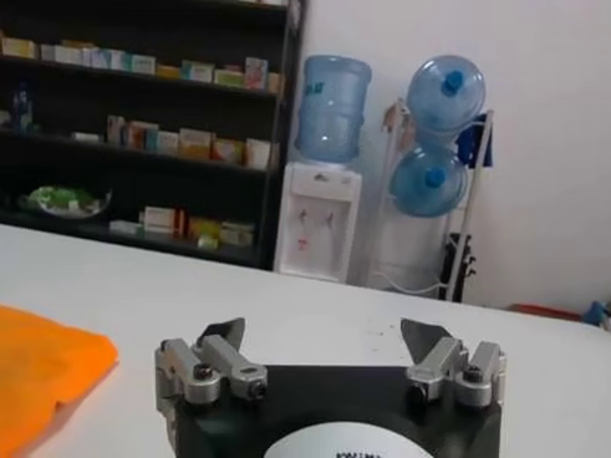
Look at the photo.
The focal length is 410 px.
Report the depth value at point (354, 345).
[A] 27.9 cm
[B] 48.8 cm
[B] 48.8 cm
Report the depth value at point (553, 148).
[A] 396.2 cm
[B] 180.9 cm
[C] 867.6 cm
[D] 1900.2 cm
[B] 180.9 cm
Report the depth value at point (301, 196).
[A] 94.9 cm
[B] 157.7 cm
[B] 157.7 cm
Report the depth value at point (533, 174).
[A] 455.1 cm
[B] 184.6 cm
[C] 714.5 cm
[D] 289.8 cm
[B] 184.6 cm
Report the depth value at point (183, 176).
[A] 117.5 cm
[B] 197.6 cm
[B] 197.6 cm
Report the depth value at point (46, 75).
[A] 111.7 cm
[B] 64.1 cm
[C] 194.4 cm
[C] 194.4 cm
